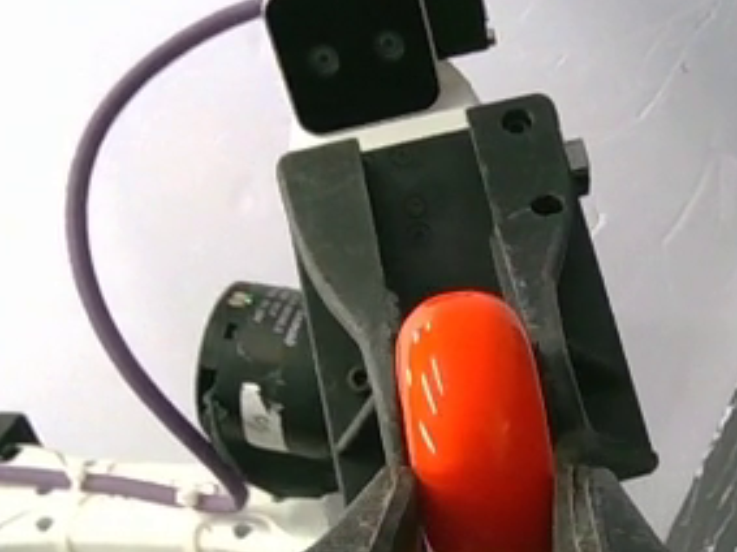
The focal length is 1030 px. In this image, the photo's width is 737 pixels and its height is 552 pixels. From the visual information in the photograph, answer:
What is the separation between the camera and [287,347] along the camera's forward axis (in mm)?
336

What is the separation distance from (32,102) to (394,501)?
0.744 meters

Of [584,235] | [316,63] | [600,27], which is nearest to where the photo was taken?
[584,235]

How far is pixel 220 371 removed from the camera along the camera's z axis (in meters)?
0.340

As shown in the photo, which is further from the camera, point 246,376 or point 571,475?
point 246,376

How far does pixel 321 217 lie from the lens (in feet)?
0.827

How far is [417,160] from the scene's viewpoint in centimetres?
27.2

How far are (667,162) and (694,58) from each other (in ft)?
0.248

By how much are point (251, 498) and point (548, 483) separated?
26.7 cm

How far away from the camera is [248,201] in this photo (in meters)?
0.799

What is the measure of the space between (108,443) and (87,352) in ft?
0.247

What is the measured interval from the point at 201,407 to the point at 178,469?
0.290 ft

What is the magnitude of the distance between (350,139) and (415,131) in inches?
1.21

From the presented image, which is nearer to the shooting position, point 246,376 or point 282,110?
point 246,376

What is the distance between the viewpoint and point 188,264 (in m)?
0.815

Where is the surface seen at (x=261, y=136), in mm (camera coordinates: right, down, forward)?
(-75, -101, 788)

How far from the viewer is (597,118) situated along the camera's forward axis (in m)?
0.742

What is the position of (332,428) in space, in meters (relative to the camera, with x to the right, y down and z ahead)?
(-0.008, 0.036, 0.245)

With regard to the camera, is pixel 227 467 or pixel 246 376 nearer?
pixel 246 376

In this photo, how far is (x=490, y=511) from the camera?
13.9 cm

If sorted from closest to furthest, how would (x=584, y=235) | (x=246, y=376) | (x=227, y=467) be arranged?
(x=584, y=235)
(x=246, y=376)
(x=227, y=467)

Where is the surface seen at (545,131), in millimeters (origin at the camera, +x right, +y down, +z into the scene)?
(44, -36, 254)

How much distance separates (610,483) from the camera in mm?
128
